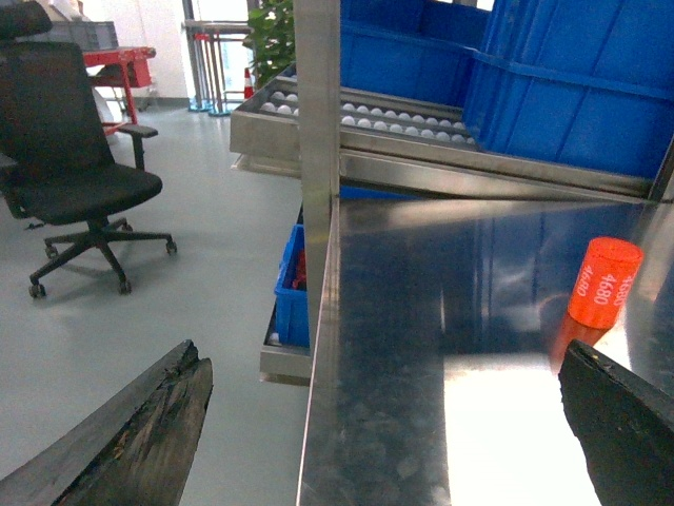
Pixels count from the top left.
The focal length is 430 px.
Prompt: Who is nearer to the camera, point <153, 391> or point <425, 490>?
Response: point <153, 391>

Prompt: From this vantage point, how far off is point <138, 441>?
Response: 7.3 cm

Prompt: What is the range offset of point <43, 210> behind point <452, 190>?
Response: 86.6 cm

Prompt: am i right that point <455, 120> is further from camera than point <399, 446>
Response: yes

